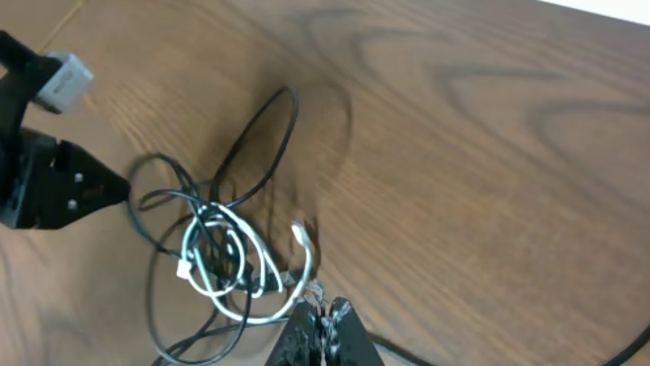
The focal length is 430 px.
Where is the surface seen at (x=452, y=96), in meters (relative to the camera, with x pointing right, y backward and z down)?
(0.114, -0.386, -0.078)

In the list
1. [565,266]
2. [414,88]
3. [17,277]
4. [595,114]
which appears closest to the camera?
[565,266]

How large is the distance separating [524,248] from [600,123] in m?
0.11

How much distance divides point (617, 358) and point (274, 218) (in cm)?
28.3

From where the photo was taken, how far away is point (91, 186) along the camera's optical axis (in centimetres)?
33.0

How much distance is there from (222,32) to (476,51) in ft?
1.10

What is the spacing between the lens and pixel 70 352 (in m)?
0.45

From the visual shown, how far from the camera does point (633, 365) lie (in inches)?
10.27

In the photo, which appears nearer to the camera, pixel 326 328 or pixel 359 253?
pixel 326 328

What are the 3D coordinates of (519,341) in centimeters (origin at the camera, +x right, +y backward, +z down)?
(13.2, -28.9, 10.8)

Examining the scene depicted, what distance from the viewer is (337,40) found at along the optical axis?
47.3 centimetres

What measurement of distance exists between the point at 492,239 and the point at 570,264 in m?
0.05

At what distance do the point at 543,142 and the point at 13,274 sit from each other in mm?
639

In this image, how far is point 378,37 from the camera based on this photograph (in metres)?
0.45

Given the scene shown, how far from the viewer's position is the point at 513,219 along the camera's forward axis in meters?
0.32

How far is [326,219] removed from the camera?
0.39 m

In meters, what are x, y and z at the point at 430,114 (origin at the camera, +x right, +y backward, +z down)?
(0.095, -0.388, -0.061)

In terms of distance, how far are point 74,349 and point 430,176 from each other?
41.8cm

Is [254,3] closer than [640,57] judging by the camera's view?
No

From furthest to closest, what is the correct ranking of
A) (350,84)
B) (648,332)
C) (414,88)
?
(350,84) → (414,88) → (648,332)

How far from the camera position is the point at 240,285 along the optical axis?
1.277 ft

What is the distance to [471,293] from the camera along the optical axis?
31.4cm

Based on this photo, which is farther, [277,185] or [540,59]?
[277,185]
